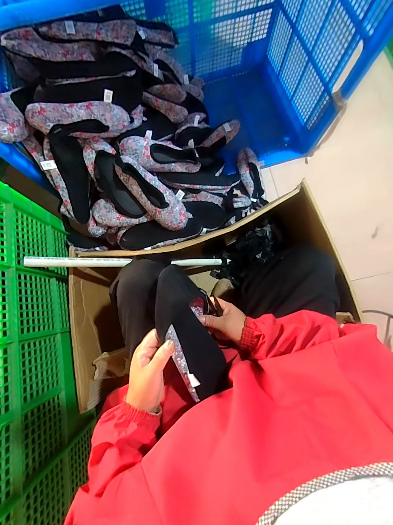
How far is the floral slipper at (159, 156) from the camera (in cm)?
69.4
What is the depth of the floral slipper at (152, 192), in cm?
65.3
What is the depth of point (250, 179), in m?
0.90
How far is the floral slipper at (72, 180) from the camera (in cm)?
66.6
